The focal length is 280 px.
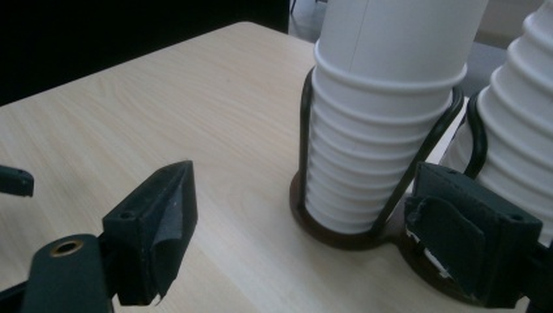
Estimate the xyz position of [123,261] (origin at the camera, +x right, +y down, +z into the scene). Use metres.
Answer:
(-0.035, 0.024, 0.064)

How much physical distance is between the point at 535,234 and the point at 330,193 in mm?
154

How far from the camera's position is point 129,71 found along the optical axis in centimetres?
47.6

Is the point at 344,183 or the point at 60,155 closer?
the point at 344,183

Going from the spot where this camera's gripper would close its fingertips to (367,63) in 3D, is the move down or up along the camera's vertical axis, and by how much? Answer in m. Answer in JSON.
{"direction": "up", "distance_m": 0.055}

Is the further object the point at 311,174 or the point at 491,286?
the point at 311,174

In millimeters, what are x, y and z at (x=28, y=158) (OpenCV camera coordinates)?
(-288, 2, 327)

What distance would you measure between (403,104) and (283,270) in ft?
0.514

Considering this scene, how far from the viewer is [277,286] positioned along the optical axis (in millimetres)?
221

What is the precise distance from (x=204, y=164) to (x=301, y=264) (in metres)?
0.154

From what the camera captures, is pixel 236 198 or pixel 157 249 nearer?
pixel 157 249

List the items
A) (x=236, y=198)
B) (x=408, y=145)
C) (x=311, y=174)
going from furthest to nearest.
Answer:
(x=236, y=198) → (x=311, y=174) → (x=408, y=145)

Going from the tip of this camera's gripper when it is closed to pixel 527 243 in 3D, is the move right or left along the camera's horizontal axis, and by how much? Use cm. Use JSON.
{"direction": "right", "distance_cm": 4.8}

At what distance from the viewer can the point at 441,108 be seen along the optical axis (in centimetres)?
15.9

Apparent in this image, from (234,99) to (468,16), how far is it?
318mm

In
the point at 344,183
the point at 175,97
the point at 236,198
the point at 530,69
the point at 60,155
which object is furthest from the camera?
the point at 175,97

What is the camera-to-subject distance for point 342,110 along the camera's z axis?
0.546ft

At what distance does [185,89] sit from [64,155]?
182 mm

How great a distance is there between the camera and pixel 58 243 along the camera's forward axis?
0.061 metres

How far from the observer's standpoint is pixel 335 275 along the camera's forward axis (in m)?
0.227

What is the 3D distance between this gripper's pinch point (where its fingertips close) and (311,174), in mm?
111

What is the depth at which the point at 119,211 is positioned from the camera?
0.213ft

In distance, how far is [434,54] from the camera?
0.446 ft

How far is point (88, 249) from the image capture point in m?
0.059

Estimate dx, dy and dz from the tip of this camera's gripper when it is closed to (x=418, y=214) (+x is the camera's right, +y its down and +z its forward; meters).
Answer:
(0.036, 0.012, -0.024)

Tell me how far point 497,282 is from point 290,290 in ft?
0.574

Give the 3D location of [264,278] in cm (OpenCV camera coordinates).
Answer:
(-0.9, 9.8, 22.6)
